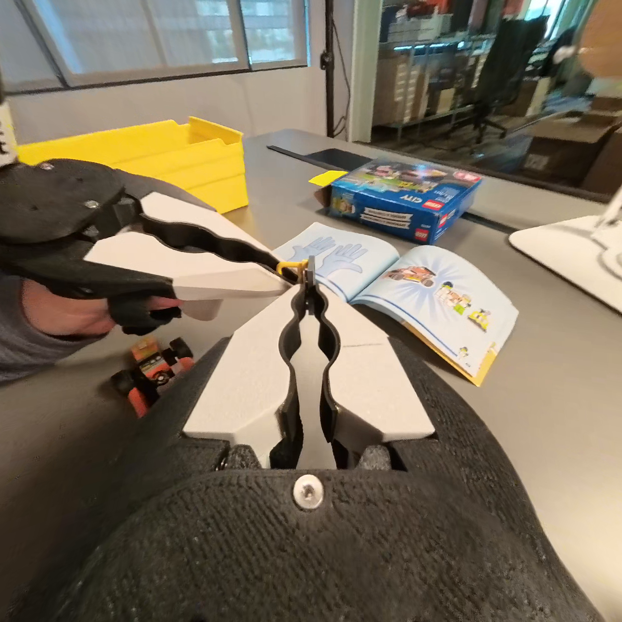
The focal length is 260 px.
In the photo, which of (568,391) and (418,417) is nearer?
(418,417)

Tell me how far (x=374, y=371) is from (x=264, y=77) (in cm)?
351.5

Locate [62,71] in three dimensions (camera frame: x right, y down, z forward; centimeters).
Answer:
(-180.2, -174.1, 189.4)

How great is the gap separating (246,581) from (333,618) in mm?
14

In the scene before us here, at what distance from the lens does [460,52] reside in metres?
3.226

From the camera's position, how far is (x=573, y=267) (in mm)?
276

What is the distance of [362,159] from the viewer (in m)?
0.583

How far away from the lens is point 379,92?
312.8 centimetres

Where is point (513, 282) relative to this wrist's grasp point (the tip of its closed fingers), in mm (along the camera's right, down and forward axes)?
(211, -16, 117)

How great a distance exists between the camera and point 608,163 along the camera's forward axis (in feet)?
5.996

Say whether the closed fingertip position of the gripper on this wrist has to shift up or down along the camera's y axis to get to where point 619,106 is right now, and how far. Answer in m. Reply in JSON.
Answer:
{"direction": "up", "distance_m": 1.483}

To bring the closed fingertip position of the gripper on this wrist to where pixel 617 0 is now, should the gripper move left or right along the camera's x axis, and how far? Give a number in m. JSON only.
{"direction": "right", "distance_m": 0.263}

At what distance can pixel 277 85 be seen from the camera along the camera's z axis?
2.729 m

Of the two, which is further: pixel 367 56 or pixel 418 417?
pixel 367 56

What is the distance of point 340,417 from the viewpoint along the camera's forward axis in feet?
0.228

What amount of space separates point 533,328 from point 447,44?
4453 millimetres

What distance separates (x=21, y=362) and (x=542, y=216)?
58.2 centimetres

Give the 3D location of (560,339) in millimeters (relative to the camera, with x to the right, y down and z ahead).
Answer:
(208, 24, 218)

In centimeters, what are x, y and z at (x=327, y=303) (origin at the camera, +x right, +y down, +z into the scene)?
(0.7, -0.3, 11.5)

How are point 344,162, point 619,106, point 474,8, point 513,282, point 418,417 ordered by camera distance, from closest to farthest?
point 418,417 < point 513,282 < point 344,162 < point 619,106 < point 474,8

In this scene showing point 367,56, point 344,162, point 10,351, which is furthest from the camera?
point 367,56

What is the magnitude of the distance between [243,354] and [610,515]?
210 millimetres

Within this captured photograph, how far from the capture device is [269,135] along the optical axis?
2.557 feet

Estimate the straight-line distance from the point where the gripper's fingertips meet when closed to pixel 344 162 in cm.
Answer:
52.7

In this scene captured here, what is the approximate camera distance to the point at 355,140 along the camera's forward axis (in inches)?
133.21

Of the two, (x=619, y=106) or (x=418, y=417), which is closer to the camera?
(x=418, y=417)

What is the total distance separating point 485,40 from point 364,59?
1.804 m
